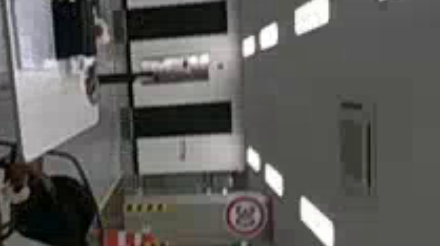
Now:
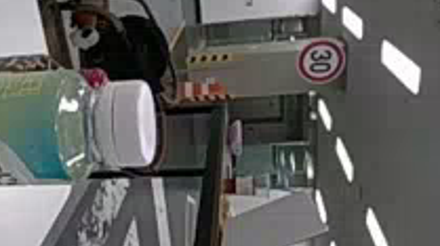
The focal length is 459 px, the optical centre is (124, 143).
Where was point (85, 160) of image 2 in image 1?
out of view
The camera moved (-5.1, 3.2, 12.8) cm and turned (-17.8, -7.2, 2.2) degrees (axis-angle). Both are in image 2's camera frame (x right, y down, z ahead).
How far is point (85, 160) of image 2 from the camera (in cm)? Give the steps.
Match in image 1: out of view, so can't triangulate
Depth by eye ≈ 21.9 cm
